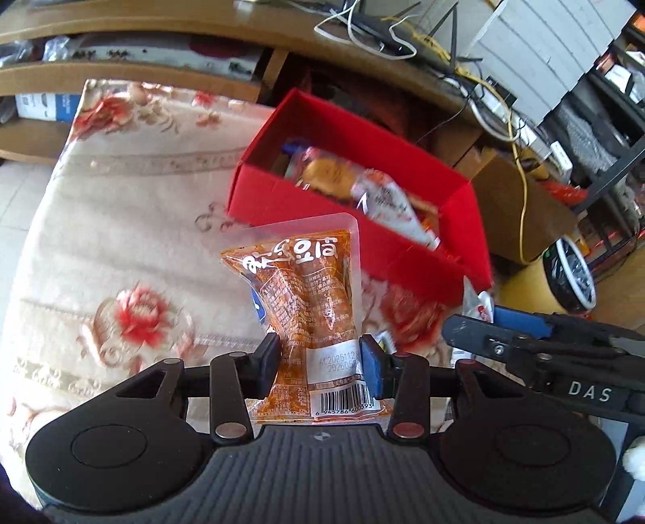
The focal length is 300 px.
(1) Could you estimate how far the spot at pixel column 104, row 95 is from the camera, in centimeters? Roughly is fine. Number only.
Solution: 29
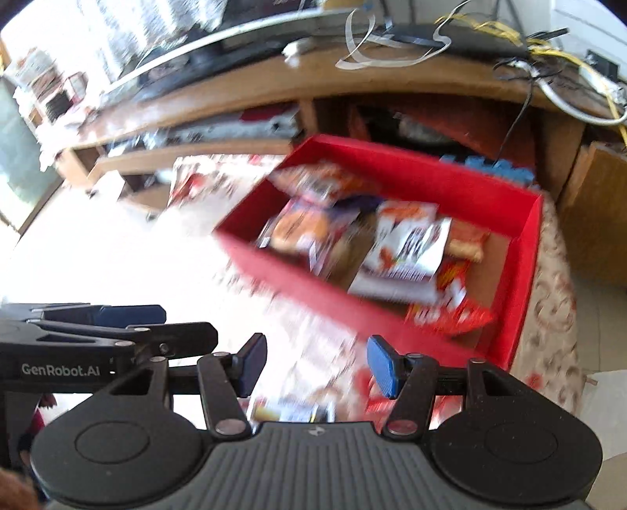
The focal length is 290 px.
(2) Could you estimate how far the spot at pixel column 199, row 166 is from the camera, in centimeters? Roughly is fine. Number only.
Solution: 48
